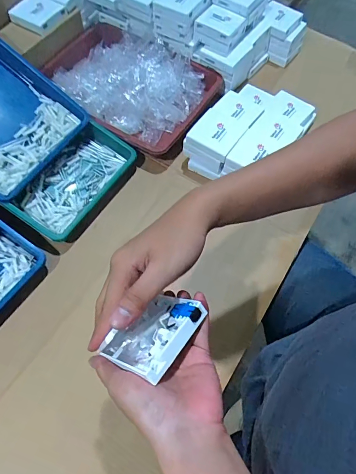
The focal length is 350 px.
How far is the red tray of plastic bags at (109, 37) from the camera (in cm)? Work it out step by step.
Edge pixels: (72, 40), (193, 124)
Actual size ≈ 32.3 cm
Size in the image = √((193 − 72)² + (124 − 40)²) = 147 px
Distance from the camera = focal length × actual size ÷ size in the image = 350 × 32.3 ÷ 147 = 76.9 cm
